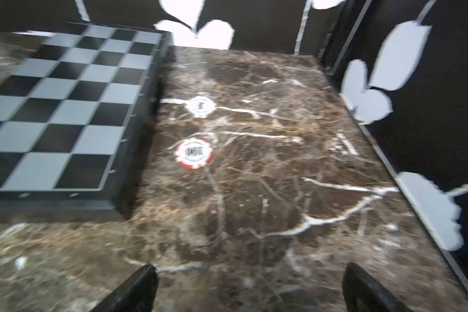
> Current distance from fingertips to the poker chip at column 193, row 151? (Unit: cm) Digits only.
13.9
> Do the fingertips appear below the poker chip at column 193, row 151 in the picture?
yes
